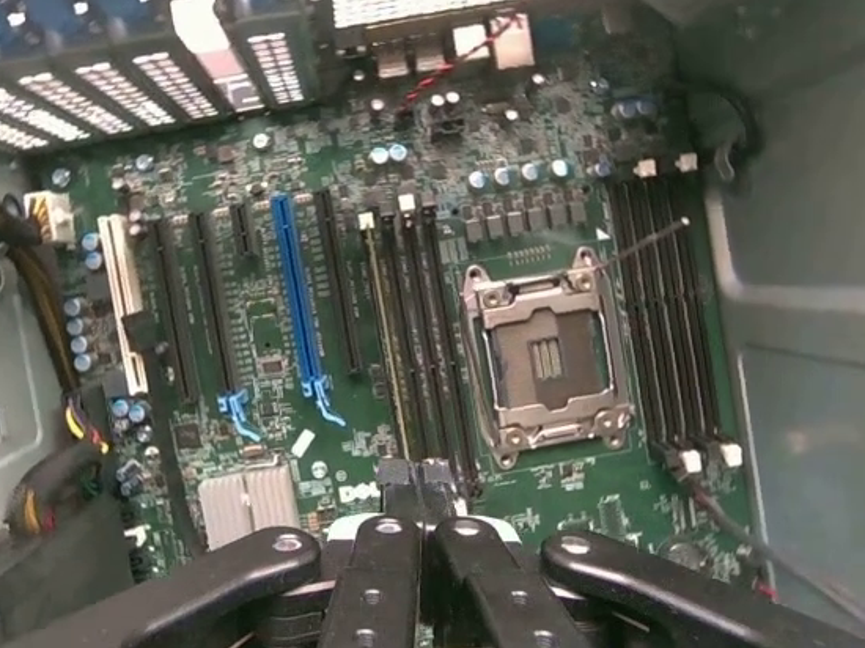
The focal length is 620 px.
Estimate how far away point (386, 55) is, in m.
0.291
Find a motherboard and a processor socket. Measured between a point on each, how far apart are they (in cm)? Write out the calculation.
Motherboard: pixel (458, 276), depth ≈ 30.8 cm
Processor socket: pixel (541, 338), depth ≈ 30.7 cm
Gap across the image ≈ 5.2 cm
Depth gap = 30.8 - 30.7 = 0.1 cm
Distance = √(gap across the image² + depth gap²) = √(5.2² + 0.1²) = 5.2 cm
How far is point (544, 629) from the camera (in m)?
0.074
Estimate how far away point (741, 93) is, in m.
0.272
